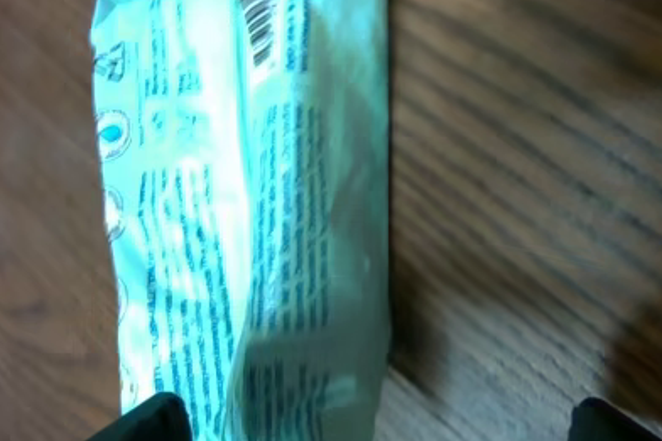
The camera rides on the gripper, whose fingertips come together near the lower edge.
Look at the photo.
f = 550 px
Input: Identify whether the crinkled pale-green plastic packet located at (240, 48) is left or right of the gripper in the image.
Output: left
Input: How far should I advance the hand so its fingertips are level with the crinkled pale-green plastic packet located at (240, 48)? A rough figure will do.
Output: 4 centimetres
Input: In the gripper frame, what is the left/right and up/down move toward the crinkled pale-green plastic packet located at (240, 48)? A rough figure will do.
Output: left 3 centimetres; up 6 centimetres
